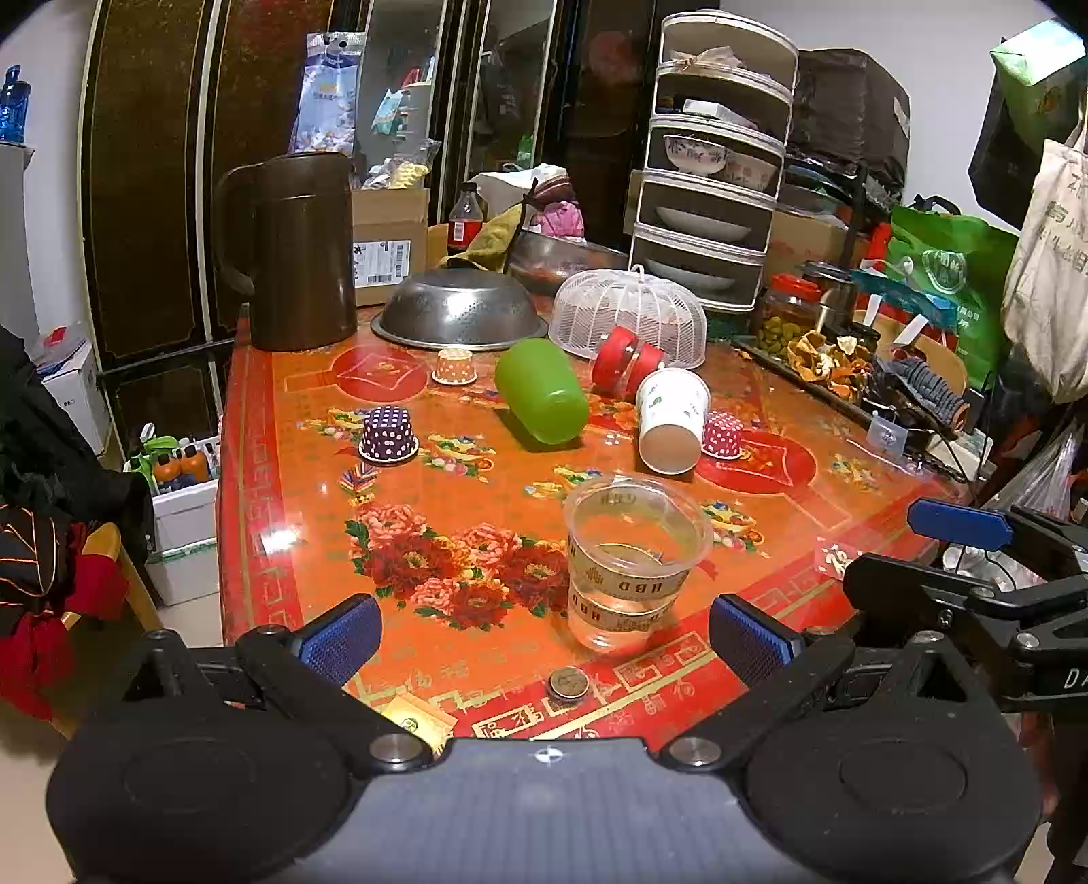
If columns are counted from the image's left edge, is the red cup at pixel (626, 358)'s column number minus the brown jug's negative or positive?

Positive.

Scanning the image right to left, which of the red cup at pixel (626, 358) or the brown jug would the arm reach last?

The brown jug.

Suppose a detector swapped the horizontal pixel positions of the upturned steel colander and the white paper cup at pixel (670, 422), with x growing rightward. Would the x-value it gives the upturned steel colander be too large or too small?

Too large.

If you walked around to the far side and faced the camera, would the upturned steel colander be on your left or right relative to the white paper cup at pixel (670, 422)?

Right.

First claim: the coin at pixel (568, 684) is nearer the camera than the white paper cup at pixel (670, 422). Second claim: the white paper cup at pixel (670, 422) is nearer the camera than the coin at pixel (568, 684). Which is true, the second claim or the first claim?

The first claim.

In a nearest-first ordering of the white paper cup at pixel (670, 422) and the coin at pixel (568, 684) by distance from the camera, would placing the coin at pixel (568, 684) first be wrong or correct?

Correct.

